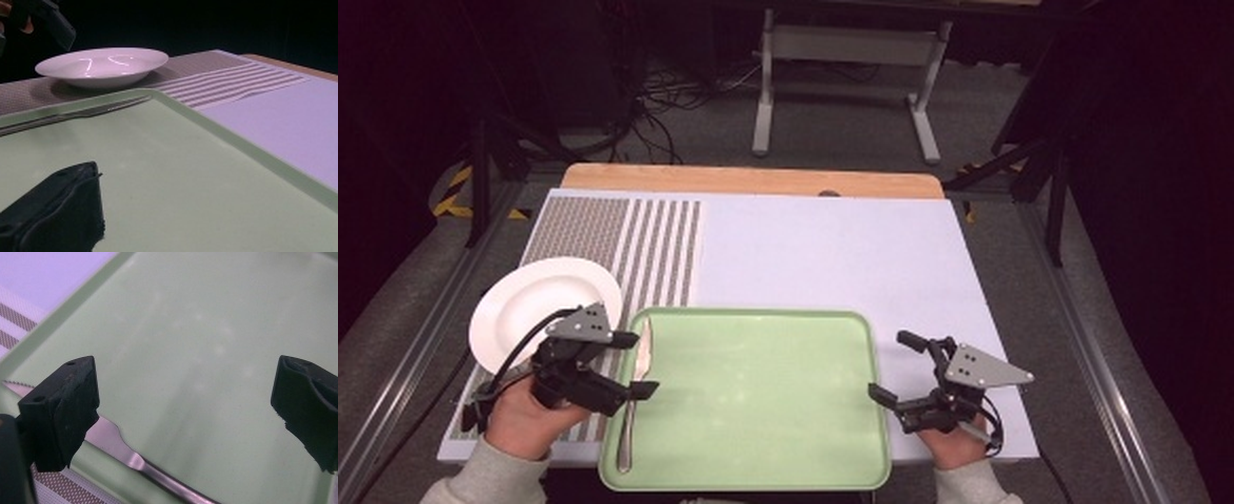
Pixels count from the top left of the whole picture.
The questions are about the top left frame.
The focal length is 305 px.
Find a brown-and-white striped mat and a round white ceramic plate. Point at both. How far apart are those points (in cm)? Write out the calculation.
Brown-and-white striped mat: pixel (233, 77), depth ≈ 54.0 cm
Round white ceramic plate: pixel (100, 65), depth ≈ 57.7 cm
Offset in the image plane ≈ 25.3 cm
Depth offset = 57.7 − 54.0 = 3.7 cm
Distance = √(offset in the image plane² + depth offset²) = √(25.3² + 3.7²) = 25.6 cm
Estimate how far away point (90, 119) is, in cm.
38.2
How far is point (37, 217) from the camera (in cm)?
6.0
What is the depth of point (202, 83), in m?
0.510
